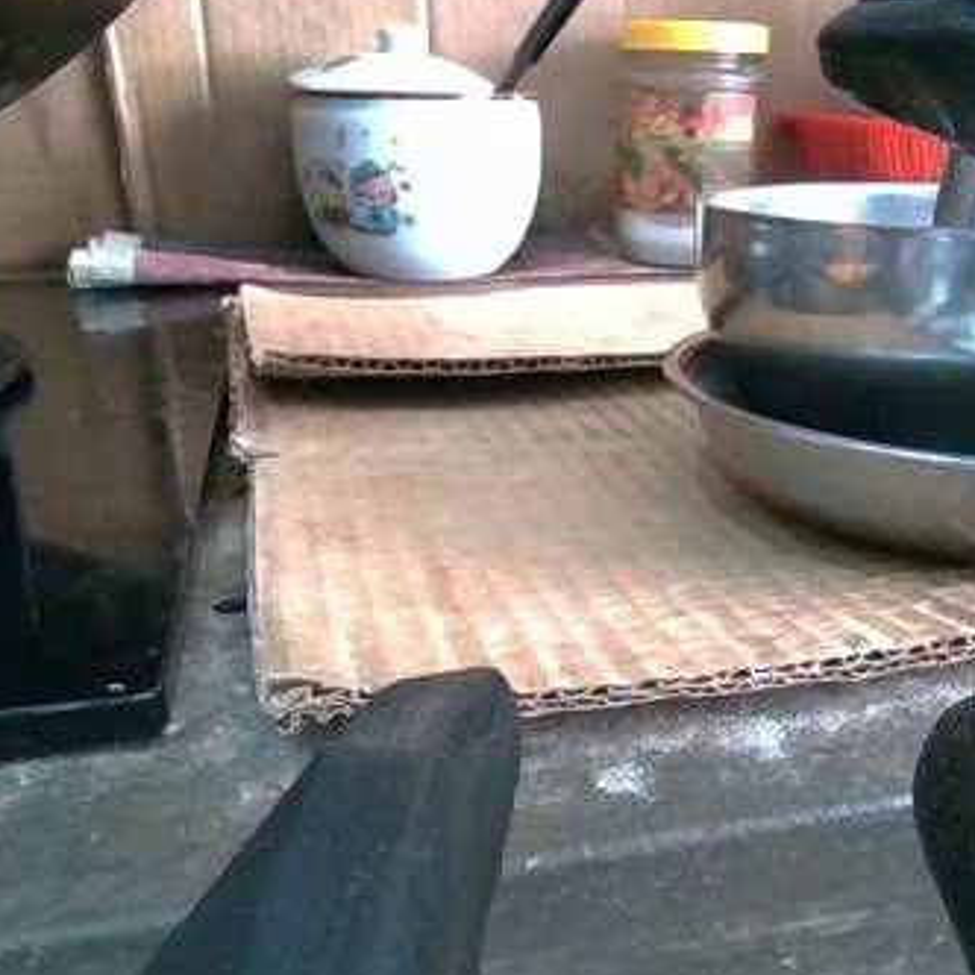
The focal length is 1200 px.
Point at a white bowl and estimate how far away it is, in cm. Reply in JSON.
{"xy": [418, 189], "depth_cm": 53.7}
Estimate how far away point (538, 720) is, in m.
0.194
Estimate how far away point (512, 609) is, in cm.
21.9
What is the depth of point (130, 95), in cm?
59.6
